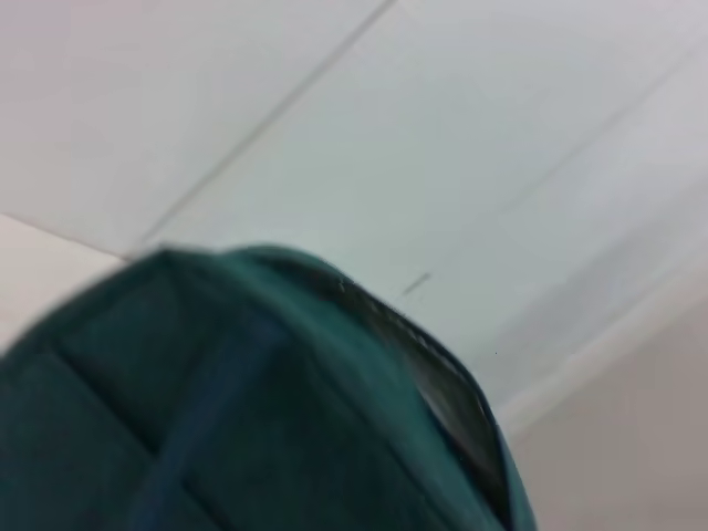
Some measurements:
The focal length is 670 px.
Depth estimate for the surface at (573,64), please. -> 63.2 cm
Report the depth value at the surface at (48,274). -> 45.9 cm
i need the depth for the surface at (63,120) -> 42.6 cm
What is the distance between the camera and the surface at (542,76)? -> 62.3 cm
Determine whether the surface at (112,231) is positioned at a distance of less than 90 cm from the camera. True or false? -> True
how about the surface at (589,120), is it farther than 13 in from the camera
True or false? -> True
